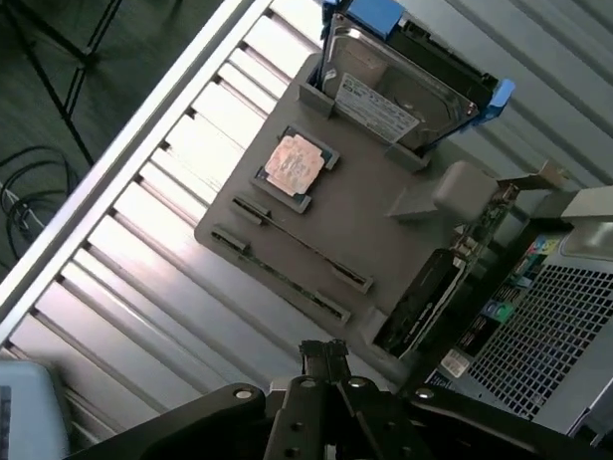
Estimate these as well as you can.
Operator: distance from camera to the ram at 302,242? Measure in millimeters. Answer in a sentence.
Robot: From the lens, the ram at 302,242 is about 356 mm away.
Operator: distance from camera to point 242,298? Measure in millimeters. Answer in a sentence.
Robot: From the lens, point 242,298 is about 368 mm away.
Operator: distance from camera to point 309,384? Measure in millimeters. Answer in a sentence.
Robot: From the lens, point 309,384 is about 105 mm away.
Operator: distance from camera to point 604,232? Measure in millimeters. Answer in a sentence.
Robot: From the lens, point 604,232 is about 302 mm away.
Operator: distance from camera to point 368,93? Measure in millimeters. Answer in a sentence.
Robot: From the lens, point 368,93 is about 276 mm away.
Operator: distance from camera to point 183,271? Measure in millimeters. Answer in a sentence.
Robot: From the lens, point 183,271 is about 368 mm away.
